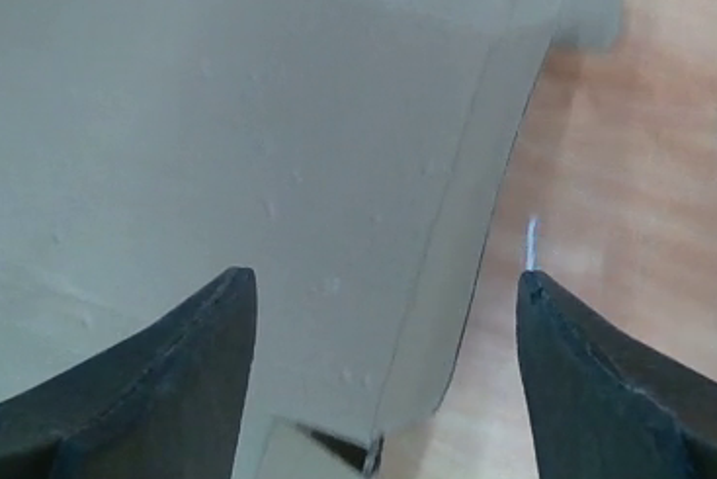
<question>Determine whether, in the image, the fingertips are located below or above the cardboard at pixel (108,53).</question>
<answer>Below.</answer>
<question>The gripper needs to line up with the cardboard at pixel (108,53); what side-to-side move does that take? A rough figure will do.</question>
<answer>Left 0.12 meters.</answer>
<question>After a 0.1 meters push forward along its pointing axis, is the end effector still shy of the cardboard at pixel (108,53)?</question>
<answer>Yes.</answer>
